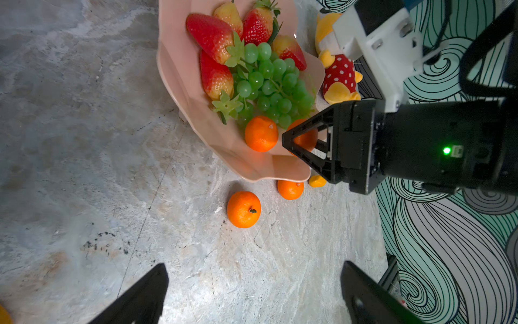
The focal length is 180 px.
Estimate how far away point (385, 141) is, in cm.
14.5
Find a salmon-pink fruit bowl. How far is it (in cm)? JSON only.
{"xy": [274, 164], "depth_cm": 23.3}
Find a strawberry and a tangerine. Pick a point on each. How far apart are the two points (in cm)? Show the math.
Strawberry: at (285, 46), depth ≈ 24.7 cm
Tangerine: at (243, 206), depth ≈ 21.2 cm
Gap across the image ≈ 20.3 cm
Depth gap = 24.7 − 21.2 = 3.5 cm
Distance = √(gap across the image² + depth gap²) = √(20.3² + 3.5²) = 20.6 cm
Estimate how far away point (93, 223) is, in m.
0.149
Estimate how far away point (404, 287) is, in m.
0.591
